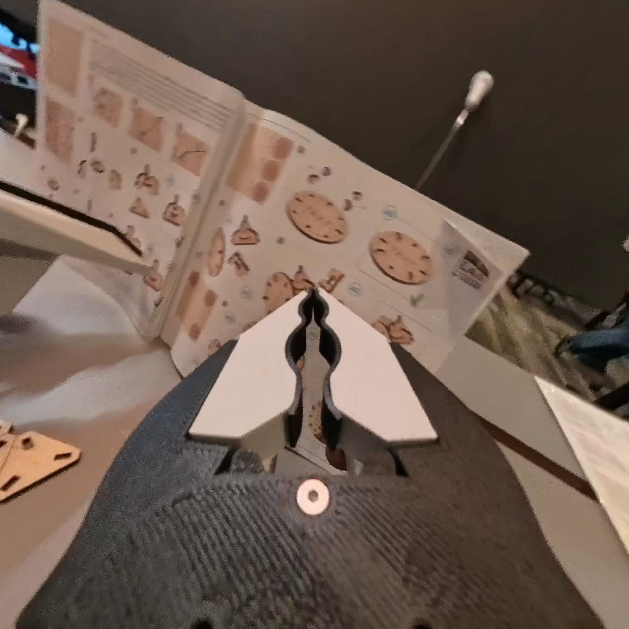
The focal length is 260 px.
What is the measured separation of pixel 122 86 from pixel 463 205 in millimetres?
228

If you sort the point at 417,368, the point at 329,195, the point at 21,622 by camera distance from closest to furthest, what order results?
the point at 21,622
the point at 417,368
the point at 329,195

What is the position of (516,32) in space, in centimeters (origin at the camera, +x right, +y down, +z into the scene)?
(11.2, -15.6, 14.6)

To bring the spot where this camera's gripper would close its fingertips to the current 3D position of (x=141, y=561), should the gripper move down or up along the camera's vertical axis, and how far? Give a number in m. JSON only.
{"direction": "down", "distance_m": 0.054}

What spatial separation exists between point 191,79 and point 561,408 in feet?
1.613

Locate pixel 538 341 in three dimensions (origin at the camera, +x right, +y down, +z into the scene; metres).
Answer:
(2.150, 0.263, 2.533)

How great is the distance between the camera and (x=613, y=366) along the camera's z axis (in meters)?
2.742

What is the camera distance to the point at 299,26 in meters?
0.165

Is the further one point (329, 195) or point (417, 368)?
point (329, 195)

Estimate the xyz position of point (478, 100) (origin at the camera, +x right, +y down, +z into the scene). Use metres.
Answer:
(0.089, -0.117, 0.144)

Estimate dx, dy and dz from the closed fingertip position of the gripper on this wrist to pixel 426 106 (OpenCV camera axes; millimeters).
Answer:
(67, -111, 6)

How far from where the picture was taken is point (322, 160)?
147mm

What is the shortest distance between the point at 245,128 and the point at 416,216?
111 mm

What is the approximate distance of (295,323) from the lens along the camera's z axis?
104mm

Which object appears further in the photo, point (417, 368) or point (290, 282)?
point (290, 282)

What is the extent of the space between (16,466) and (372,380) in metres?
0.165

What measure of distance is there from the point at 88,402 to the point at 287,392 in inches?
5.75

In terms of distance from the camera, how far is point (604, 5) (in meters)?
0.138

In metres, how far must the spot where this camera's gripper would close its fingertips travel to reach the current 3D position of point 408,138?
0.111

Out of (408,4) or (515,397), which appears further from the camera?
(515,397)

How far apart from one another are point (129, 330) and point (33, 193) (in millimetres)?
95

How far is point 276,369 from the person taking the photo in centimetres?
8.3

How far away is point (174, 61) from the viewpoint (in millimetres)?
154

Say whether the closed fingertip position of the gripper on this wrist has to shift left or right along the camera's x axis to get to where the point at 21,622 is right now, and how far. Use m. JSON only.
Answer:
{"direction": "left", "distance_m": 0.044}

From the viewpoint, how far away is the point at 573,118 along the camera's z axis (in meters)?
0.147

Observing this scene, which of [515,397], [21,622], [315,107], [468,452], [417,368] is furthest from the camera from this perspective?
[515,397]

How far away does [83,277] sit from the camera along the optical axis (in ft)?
0.714
